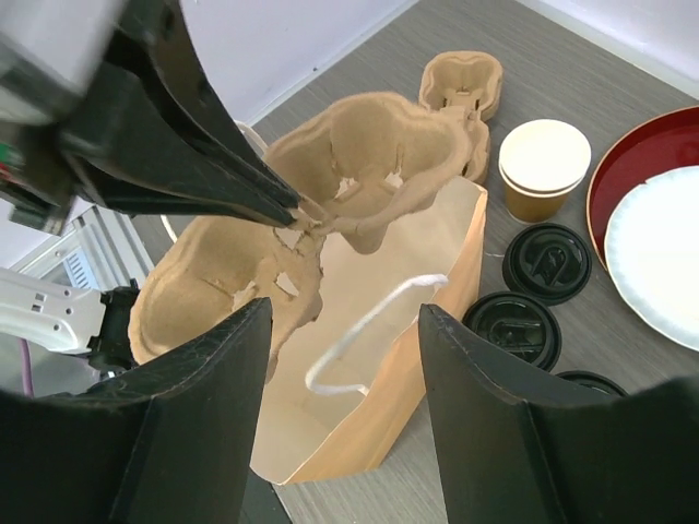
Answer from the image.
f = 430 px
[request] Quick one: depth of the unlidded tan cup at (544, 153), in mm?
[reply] 443
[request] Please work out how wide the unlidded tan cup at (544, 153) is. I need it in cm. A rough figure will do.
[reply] 8
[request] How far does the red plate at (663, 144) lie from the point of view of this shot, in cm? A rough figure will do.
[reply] 52
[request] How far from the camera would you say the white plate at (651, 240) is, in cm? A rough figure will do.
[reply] 46
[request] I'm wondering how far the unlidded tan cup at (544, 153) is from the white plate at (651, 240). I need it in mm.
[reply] 154
